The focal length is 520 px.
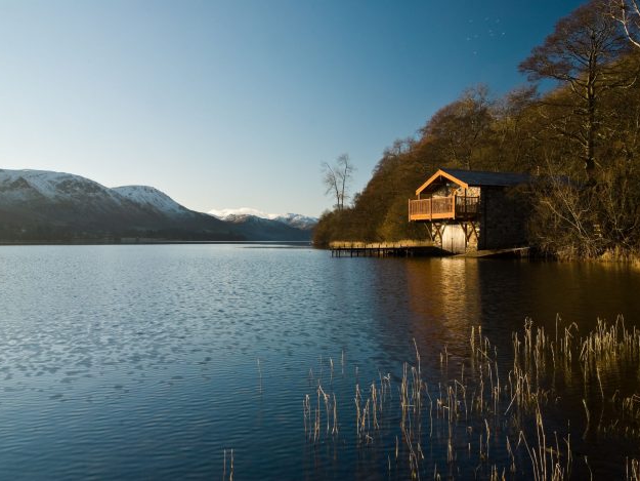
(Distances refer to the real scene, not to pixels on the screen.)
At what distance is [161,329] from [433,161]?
2145 inches

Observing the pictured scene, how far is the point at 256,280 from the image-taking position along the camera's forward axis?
35.3 m

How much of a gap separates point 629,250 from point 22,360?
124 ft

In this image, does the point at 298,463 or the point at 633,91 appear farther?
the point at 633,91

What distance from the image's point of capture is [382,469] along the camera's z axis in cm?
671

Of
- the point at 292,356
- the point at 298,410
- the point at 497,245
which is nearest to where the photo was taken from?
the point at 298,410

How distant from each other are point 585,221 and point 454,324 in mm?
28152

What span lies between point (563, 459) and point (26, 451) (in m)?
7.57

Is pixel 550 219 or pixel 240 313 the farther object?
pixel 550 219

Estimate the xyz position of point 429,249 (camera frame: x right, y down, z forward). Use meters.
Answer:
(11.74, 0.99, 54.99)

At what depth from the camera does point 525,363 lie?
1159 centimetres

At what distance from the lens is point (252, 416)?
29.1 feet

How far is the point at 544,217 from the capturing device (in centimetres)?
4153

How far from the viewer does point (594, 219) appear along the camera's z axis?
3862 cm

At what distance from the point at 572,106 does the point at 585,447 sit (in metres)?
39.4

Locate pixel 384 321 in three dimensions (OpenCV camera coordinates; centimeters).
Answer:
(222, 278, 1766)

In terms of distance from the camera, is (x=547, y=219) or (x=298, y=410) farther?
(x=547, y=219)

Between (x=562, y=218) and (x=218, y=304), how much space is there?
29869 millimetres

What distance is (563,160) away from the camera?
46408 millimetres

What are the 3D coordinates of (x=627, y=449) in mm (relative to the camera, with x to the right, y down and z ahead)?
(4208, 2861, 6975)

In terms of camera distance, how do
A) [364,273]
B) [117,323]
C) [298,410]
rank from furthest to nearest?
[364,273], [117,323], [298,410]

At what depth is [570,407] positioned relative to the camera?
28.6ft

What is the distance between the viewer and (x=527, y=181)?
150ft
